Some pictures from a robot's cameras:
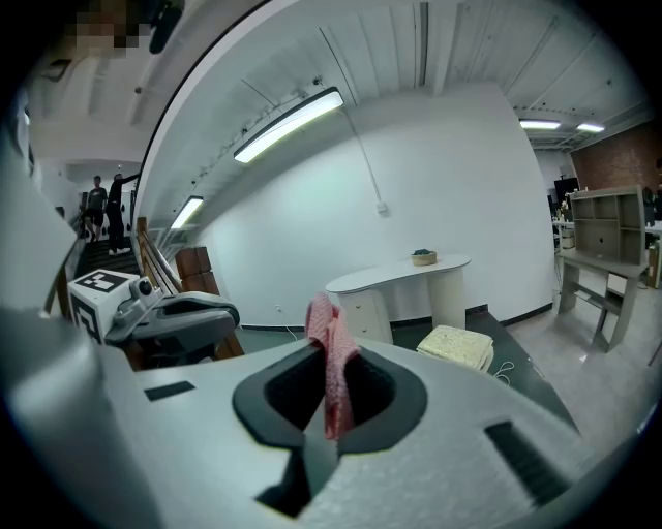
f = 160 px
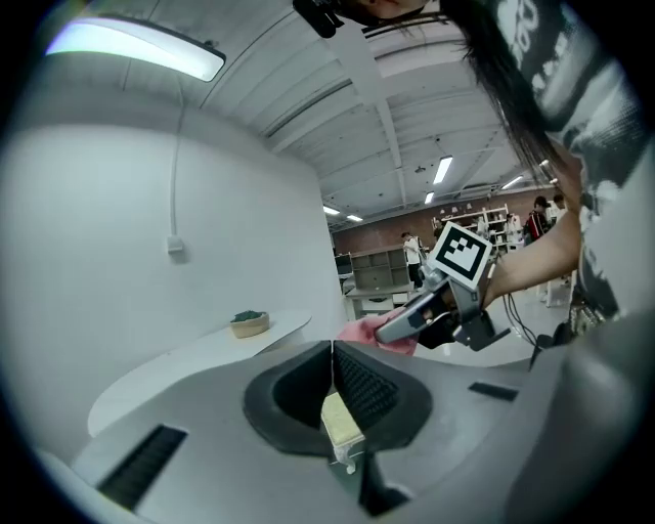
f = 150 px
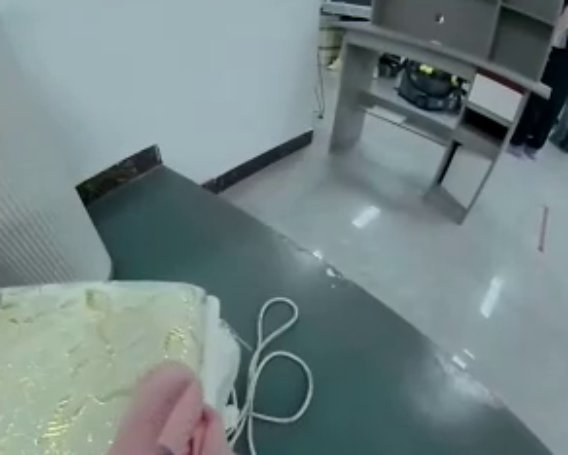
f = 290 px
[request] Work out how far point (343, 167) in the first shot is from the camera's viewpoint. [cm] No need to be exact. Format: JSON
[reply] {"value_cm": 158}
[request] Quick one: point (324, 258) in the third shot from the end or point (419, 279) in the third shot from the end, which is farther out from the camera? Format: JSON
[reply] {"value": "point (324, 258) in the third shot from the end"}
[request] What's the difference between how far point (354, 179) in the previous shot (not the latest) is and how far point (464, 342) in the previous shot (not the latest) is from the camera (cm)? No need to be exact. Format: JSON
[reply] {"value_cm": 281}
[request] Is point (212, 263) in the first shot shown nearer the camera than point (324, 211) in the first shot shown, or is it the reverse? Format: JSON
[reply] {"value": "point (324, 211) in the first shot shown"}
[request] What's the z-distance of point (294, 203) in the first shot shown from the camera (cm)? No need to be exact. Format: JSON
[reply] {"value_cm": 188}
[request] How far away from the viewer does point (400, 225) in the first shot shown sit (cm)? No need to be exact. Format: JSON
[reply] {"value_cm": 149}
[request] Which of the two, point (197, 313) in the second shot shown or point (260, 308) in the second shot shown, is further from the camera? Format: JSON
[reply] {"value": "point (260, 308) in the second shot shown"}
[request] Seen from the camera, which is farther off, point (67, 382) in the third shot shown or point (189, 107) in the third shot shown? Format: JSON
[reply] {"value": "point (189, 107) in the third shot shown"}
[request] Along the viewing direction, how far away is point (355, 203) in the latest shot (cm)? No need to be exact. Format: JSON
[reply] {"value_cm": 156}
